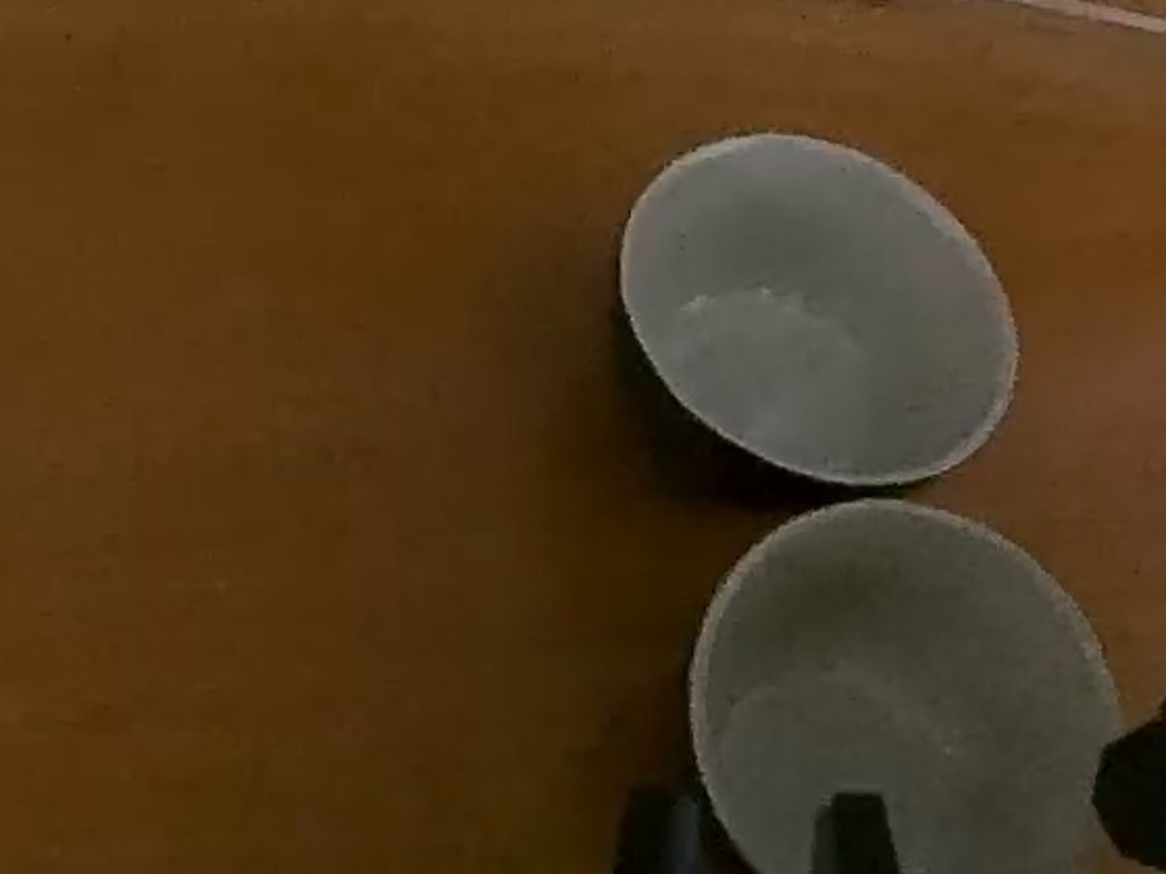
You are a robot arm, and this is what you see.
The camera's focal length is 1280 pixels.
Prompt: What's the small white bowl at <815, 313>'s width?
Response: 2.3 inches

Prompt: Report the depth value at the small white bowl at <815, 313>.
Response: 7.4 inches

